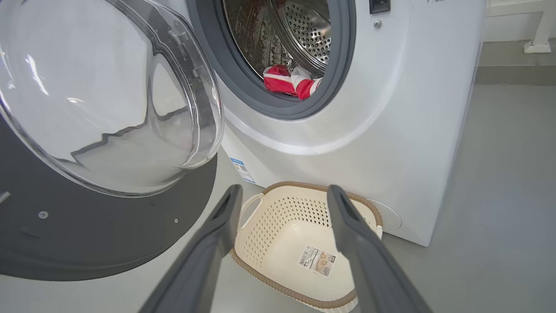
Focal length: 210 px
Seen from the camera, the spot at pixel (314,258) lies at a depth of 525 mm.
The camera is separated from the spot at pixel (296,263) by 531 mm.
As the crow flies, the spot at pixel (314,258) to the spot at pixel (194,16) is 582 mm.
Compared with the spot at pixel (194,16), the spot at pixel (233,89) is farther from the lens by 88 mm.
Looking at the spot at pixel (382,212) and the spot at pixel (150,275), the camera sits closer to the spot at pixel (382,212).
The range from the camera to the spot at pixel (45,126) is 184 mm.
